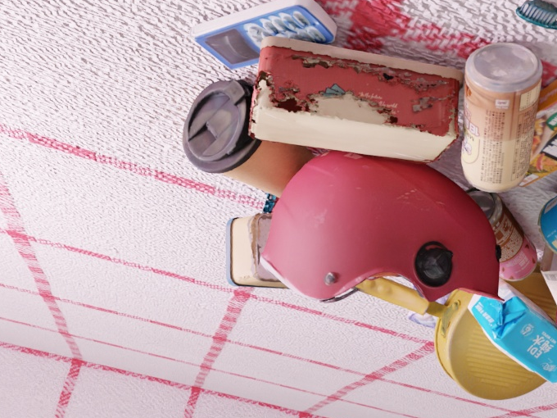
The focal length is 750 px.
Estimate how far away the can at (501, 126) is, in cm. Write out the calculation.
Opposite edges: (505, 42), (493, 192)
Real size across the view ~ 12.1 cm
Size in the image = sqrt((505 - 493)**2 + (192 - 42)**2) = 150 px
Depth = focal length * real size / size in the image = 750 * 12.1 / 150 = 60.5 cm
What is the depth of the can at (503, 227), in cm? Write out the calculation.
Opposite edges: (484, 191), (520, 280)
Real size across the view ~ 10.9 cm
Size in the image = sqrt((520 - 484)**2 + (280 - 191)**2) = 96 px
Depth = focal length * real size / size in the image = 750 * 10.9 / 96 = 85.2 cm
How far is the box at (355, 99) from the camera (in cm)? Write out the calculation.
Opposite edges: (253, 87), (457, 119)
Real size across the view ~ 17.1 cm
Size in the image = sqrt((457 - 253)**2 + (119 - 87)**2) = 206 px
Depth = focal length * real size / size in the image = 750 * 17.1 / 206 = 62.3 cm
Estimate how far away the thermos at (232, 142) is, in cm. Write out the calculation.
Opposite edges: (194, 100), (284, 189)
Real size across the view ~ 12.4 cm
Size in the image = sqrt((284 - 194)**2 + (189 - 100)**2) = 127 px
Depth = focal length * real size / size in the image = 750 * 12.4 / 127 = 73.2 cm
